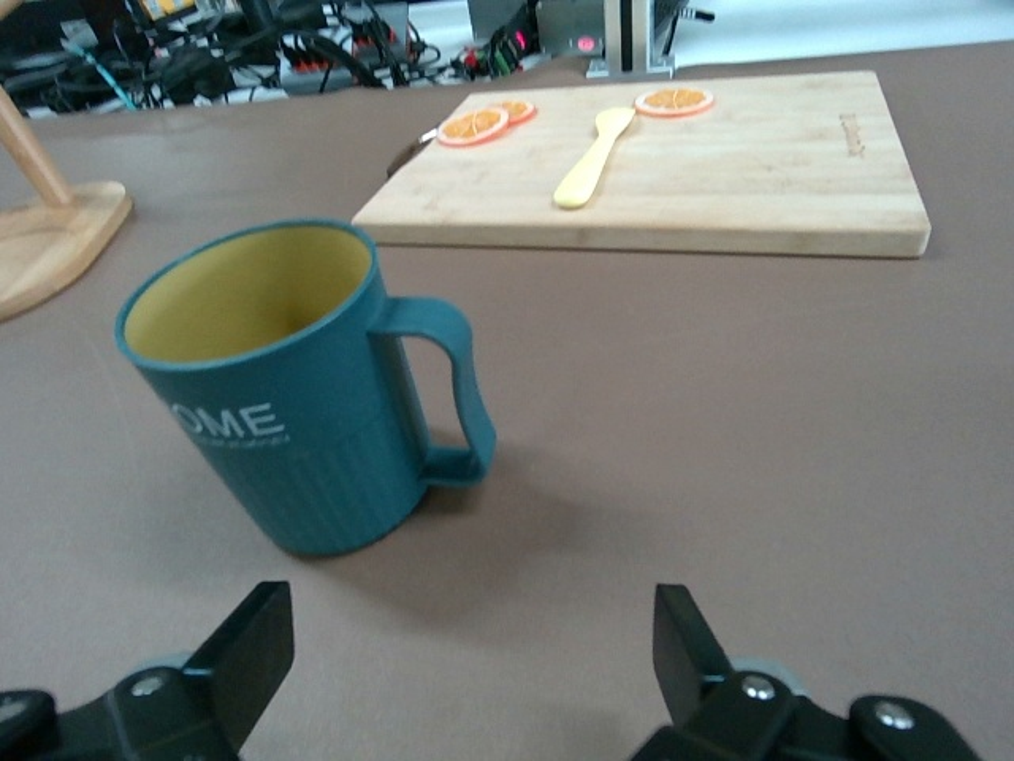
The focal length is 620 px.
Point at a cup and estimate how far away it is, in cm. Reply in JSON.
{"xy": [262, 316], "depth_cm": 23.7}
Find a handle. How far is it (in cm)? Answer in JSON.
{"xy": [434, 321], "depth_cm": 18.6}
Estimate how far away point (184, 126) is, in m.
0.685
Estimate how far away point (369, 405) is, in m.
0.196
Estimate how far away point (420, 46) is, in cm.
77.0
